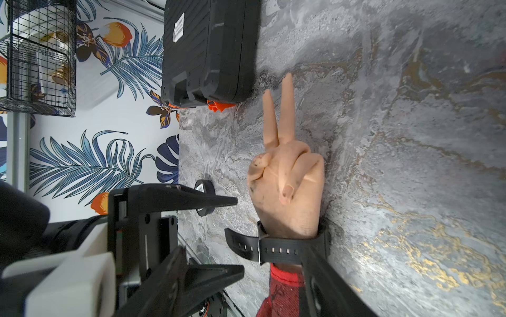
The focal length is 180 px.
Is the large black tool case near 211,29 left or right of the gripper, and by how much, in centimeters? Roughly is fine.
About 5 centimeters left, I think.
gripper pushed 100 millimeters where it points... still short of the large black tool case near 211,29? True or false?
true
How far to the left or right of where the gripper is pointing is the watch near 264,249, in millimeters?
That's 16 millimeters right.
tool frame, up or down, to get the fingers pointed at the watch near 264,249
Shift down.
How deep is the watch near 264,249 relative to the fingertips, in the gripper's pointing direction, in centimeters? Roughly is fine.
Close to 4 centimeters.
